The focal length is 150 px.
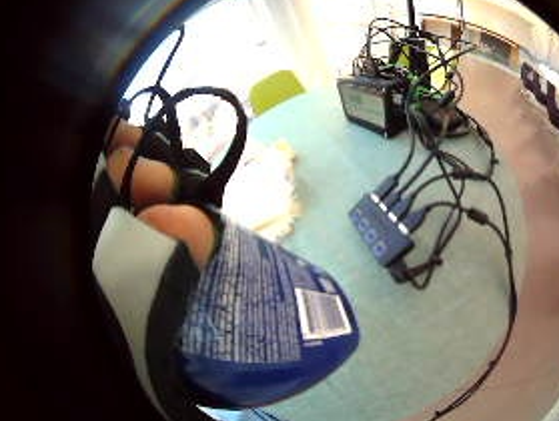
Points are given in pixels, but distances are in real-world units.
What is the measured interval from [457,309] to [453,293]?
20 mm

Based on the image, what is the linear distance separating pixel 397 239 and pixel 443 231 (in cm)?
7.7

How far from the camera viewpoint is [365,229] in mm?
140

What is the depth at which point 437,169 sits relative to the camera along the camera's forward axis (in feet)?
0.43

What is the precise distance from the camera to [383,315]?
0.11 meters

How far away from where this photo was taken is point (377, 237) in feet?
0.41

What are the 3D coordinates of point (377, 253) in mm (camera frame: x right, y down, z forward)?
(89, 41, 117)

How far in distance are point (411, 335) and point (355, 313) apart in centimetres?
6.9

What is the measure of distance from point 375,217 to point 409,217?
1.42 inches

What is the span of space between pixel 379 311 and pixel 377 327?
0.02m

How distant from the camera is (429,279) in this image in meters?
0.09

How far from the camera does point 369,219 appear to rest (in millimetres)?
139

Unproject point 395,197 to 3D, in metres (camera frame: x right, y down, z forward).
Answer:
(0.115, -0.015, 0.122)

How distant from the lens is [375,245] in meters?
0.12

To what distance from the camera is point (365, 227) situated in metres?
0.14

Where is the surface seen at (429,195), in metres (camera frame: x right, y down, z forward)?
(0.183, -0.023, 0.127)

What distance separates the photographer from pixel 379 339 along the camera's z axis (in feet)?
0.33

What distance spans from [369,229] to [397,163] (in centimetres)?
12.6
